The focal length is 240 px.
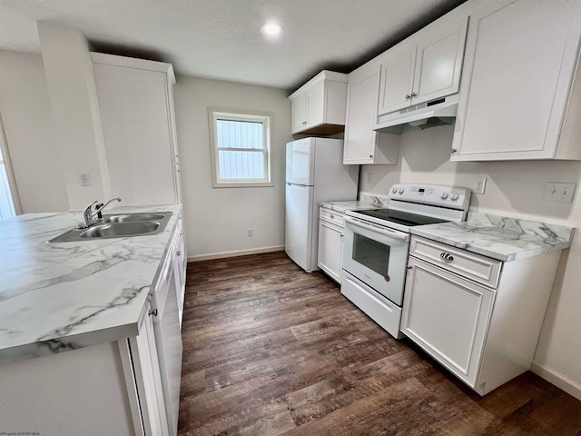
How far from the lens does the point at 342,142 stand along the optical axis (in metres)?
2.81

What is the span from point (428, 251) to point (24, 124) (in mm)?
4023

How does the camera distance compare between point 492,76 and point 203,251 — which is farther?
point 203,251

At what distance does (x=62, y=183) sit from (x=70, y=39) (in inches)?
60.6

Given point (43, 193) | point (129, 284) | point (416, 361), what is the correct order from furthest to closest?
point (43, 193)
point (416, 361)
point (129, 284)

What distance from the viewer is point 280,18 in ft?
6.01

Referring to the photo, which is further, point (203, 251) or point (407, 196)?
point (203, 251)

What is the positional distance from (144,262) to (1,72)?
3187 millimetres

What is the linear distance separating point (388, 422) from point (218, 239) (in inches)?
111

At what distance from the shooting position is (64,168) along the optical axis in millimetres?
2084

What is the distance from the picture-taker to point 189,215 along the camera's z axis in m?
3.26

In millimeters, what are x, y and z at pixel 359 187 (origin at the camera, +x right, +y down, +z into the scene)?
(883, -387, 3018)

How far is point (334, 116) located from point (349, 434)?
107 inches

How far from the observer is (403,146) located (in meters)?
2.37

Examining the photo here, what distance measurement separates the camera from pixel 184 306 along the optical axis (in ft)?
7.52

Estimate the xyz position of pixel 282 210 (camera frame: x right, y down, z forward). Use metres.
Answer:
(-0.12, -0.12, 3.74)

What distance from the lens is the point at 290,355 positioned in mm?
1697

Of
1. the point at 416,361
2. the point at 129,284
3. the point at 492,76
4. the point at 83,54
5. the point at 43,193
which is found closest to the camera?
the point at 129,284

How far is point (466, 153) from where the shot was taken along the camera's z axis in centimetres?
158

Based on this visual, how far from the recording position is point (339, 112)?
2701mm

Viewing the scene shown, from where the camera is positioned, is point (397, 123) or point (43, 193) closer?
point (397, 123)

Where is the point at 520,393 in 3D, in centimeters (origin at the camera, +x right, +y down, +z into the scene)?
(139, 106, 143)

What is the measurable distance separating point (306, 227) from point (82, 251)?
2.17 meters
